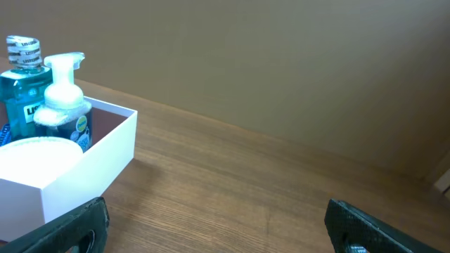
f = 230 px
> 0.1 meters forward along the gripper axis — would that still leave it short of the bottle at pixel [25, 81]?
Yes.
> left or right of the jaws: the bottle at pixel [25, 81]
Left.
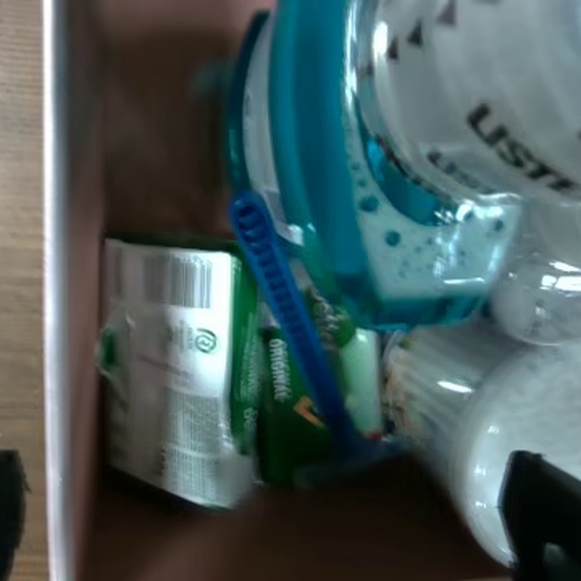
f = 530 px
> 0.1 meters forward along the gripper axis — would that still leave it short of the box at pixel [137, 50]?
Yes.
> left or right of the jaws: the box at pixel [137, 50]
Left.
